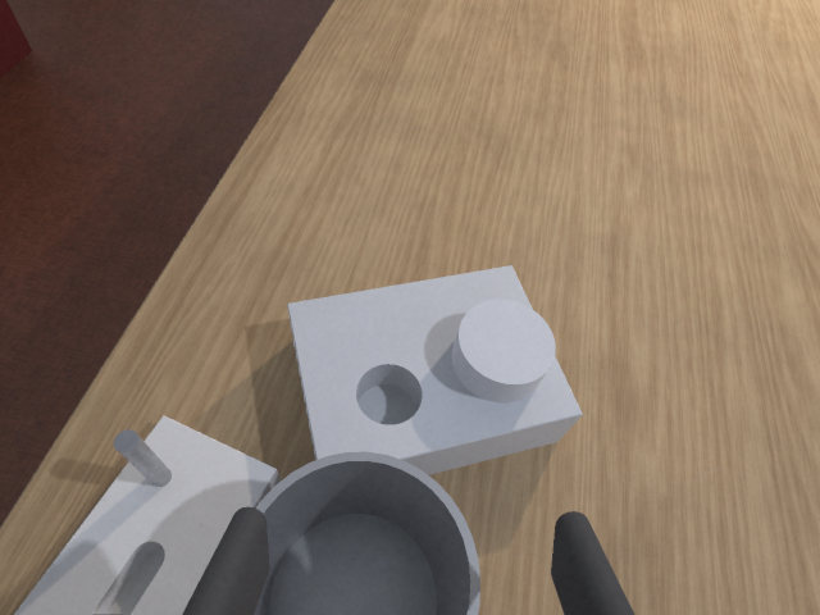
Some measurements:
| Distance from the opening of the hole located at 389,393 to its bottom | 21 mm |
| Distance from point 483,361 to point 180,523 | 138 mm |
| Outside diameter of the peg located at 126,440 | 8 mm |
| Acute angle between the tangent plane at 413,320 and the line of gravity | 90° |
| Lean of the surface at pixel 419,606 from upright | 90° |
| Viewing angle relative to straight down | 34° |
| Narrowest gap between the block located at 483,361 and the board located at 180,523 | 17 mm |
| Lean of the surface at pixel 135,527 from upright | 90° |
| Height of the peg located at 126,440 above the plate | 43 mm |
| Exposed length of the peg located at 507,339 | 18 mm |
